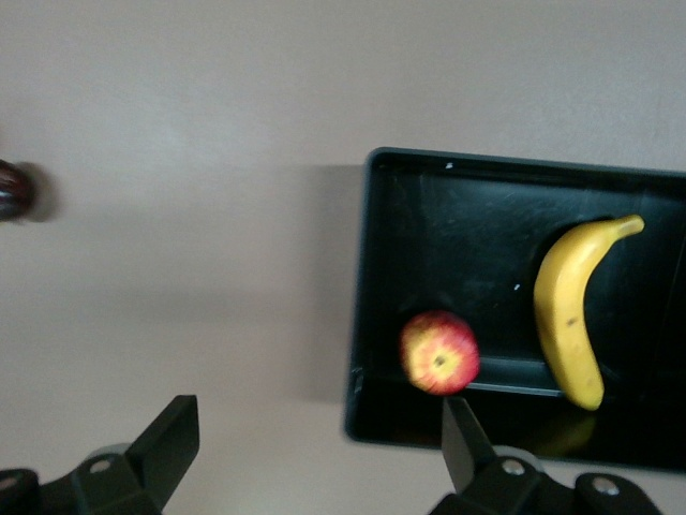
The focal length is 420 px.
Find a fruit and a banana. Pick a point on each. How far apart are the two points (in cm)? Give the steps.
Fruit: at (440, 351), depth ≈ 36.3 cm
Banana: at (568, 265), depth ≈ 36.8 cm
Difference in the image plane ≈ 13.8 cm
Depth difference = 36.8 - 36.3 = 0.5 cm
Straight-line distance = √(difference in the image plane² + depth difference²) = √(13.8² + 0.5²) = 13.8 cm
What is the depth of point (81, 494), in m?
0.10
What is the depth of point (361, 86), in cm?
38.2
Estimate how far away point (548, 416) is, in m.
0.40
